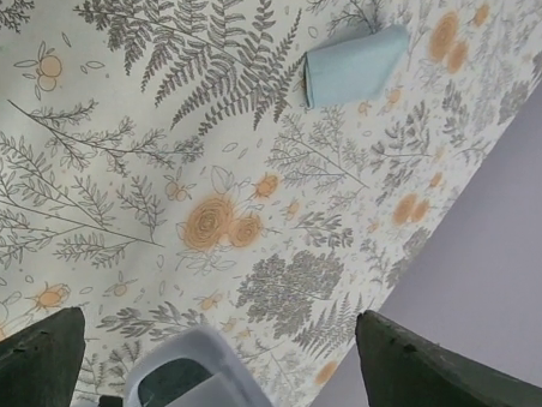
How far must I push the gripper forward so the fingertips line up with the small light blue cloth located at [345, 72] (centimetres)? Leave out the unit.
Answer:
22.0
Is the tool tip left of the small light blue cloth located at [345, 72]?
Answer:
yes
